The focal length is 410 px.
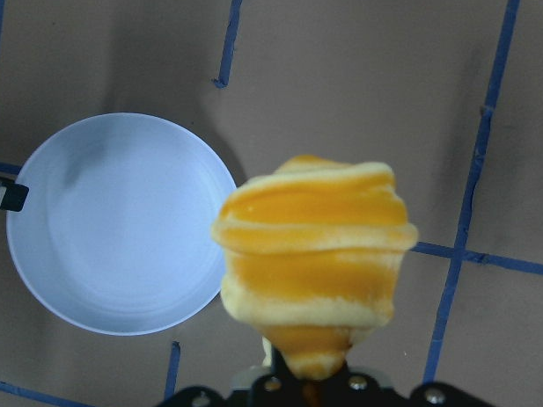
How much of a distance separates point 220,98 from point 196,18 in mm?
78

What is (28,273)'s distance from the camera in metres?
0.395

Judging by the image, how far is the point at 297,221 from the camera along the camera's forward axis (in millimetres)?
123

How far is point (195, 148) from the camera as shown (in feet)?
1.239

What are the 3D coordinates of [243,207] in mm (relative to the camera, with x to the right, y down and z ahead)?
(-9, 1, 128)

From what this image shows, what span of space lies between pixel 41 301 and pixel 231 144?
23.4cm

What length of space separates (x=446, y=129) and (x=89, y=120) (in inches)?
12.77

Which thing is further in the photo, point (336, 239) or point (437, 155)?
point (437, 155)

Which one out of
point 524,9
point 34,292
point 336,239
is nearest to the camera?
point 336,239

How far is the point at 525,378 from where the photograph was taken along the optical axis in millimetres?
376

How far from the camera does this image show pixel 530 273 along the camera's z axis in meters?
0.368

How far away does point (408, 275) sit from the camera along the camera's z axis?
0.382 meters

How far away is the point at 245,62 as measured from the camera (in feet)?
1.267

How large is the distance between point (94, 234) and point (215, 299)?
13.9 cm

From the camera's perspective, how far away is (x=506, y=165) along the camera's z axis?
36.4 cm

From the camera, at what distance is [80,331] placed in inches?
17.00

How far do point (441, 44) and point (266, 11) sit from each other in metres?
0.161

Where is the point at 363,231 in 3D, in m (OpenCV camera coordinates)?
(0.027, 0.008, 0.123)

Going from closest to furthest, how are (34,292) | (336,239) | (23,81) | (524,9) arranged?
(336,239) < (524,9) < (34,292) < (23,81)

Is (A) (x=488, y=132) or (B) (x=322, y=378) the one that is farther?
(A) (x=488, y=132)

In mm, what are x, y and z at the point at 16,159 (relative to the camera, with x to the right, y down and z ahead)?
(-266, -46, 426)

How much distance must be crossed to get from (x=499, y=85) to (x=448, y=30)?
6.7 cm
